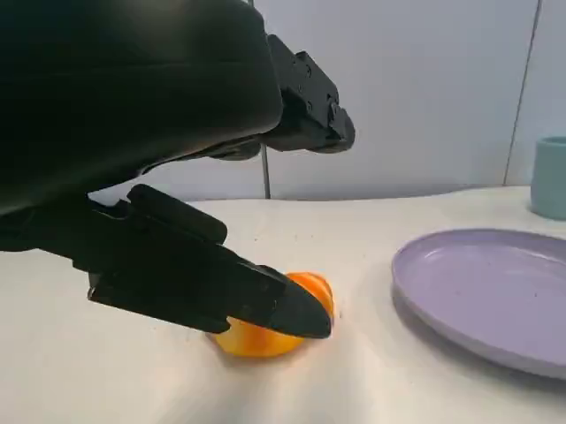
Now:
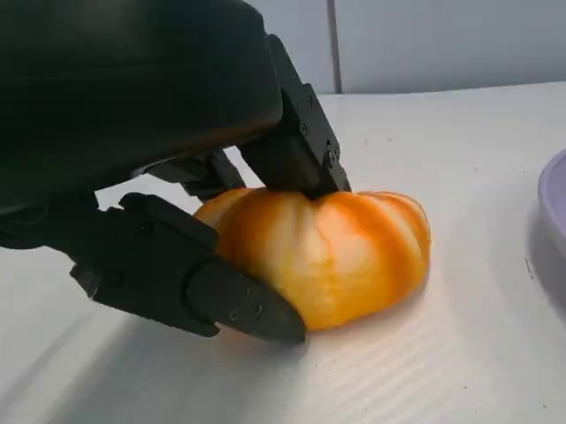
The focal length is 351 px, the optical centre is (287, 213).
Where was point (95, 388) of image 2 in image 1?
[174, 398]
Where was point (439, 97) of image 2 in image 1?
[341, 204]
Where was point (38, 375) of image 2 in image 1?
[128, 399]
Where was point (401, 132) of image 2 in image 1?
[321, 229]
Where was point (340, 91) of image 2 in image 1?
[269, 196]
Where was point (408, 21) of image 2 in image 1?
[317, 156]
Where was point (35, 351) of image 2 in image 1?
[116, 387]
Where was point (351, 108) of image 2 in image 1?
[282, 211]
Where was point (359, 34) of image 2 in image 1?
[285, 162]
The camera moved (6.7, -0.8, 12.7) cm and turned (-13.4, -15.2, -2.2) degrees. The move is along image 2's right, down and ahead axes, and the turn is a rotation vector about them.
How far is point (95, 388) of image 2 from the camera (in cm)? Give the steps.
Match in image 1: (174, 398)
Lens distortion: small
Without the rotation = (174, 398) rotated by (13.4, 15.2, 2.2) degrees = (272, 295)
Parallax in x = 272 - 95 = 177 px
Pixels from centre = 272 - 287 = -15 px
Depth = (focal length * move right - pixels from centre * move ahead) / parallax = (351 * 6.7 - (-15) * 12.7) / 177 = (2351.7 - (-190.5)) / 177 = 2542.2 / 177 = 14.4 cm
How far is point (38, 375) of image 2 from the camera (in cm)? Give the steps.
Match in image 1: (128, 399)
Lens distortion: small
Without the rotation = (128, 399) rotated by (13.4, 15.2, 2.2) degrees = (234, 291)
Parallax in x = 234 - 38 = 196 px
Pixels from centre = 234 - 287 = -53 px
Depth = (focal length * move right - pixels from centre * move ahead) / parallax = (351 * 6.7 - (-53) * 12.7) / 196 = (2351.7 - (-673.1)) / 196 = 3024.8 / 196 = 15.4 cm
